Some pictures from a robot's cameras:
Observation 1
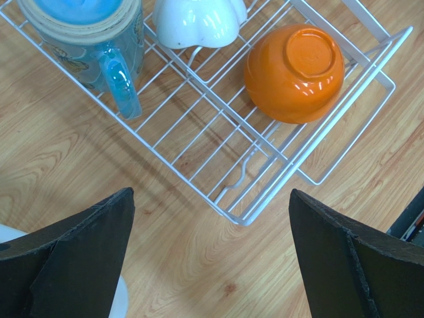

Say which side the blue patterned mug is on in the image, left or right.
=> left
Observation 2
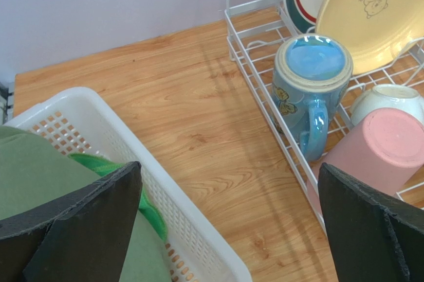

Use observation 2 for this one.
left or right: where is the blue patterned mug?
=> right
